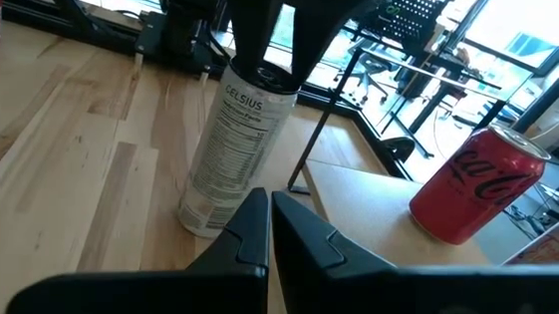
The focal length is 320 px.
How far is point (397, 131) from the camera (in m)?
3.154
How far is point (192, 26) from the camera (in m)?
0.515
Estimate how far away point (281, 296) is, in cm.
27.7
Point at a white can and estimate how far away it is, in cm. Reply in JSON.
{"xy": [235, 152], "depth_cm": 23.6}
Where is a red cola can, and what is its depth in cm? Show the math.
Position in the image: (474, 186)
Edge pixels: (431, 236), (524, 136)
Size in pixels = sqrt((524 - 431)^2 + (236 - 136)^2) = 137 px
Real size ≈ 12.7 cm
Distance from the camera = focal length * real size / size in pixels = 320 * 12.7 / 137 = 29.7 cm
